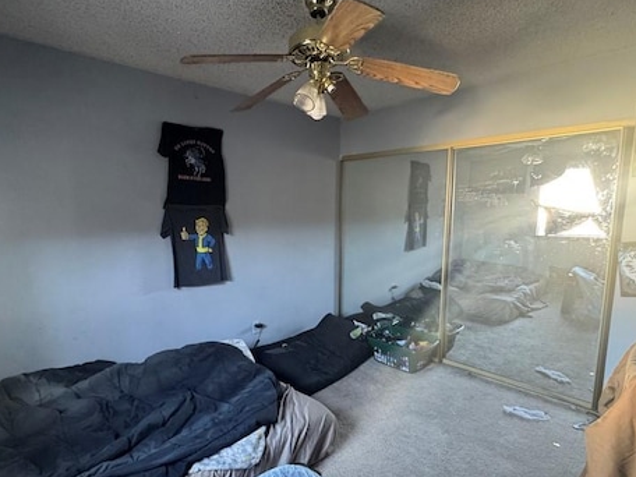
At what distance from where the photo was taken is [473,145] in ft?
9.66

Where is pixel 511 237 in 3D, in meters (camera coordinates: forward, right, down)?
(2.81, 1.42, 0.01)

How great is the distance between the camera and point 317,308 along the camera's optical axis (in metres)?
3.78

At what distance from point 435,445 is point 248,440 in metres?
1.17

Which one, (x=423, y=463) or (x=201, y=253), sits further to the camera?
(x=201, y=253)

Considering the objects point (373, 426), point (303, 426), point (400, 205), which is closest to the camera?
point (303, 426)

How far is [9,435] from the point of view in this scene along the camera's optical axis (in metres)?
1.53

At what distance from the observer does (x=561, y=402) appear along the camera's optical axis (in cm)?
263

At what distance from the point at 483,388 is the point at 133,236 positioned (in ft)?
9.33

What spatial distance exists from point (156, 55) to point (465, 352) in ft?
10.4

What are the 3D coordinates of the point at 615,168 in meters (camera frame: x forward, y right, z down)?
(2.38, 1.81, -0.42)

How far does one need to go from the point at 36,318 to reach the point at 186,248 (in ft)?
3.36

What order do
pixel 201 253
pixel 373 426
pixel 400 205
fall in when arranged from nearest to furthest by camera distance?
pixel 373 426
pixel 201 253
pixel 400 205

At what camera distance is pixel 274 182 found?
10.8 ft

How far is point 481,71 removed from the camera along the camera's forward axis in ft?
8.66

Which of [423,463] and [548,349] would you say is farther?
[548,349]

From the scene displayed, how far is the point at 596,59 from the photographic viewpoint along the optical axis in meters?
2.43

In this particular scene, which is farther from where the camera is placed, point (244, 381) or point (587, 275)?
point (587, 275)

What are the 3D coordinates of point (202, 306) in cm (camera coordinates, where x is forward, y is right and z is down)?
(285, -93, 55)

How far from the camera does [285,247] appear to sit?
342 centimetres

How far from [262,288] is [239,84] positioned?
5.52ft

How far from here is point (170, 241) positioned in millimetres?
2666

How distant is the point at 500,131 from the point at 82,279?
3.11 m
